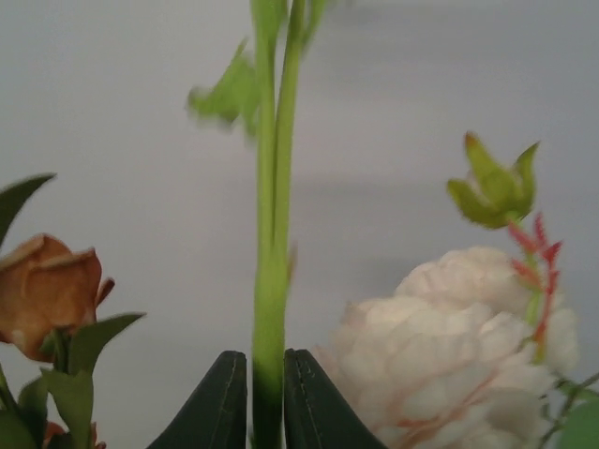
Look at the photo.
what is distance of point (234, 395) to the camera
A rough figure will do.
~0.07 m.
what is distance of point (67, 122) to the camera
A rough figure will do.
~0.37 m.
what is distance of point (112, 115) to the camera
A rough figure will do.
~0.36 m.
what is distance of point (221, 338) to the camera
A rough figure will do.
~0.38 m.
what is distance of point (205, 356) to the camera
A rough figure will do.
~0.39 m.
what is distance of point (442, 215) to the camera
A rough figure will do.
~0.34 m.
